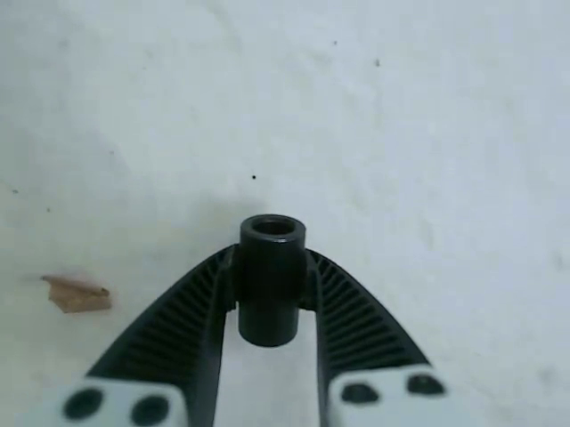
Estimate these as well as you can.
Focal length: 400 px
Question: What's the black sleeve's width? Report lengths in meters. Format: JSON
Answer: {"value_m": 0.022}

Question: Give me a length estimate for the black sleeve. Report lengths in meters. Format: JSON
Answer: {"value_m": 0.040}

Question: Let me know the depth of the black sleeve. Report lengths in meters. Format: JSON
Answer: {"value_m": 0.116}

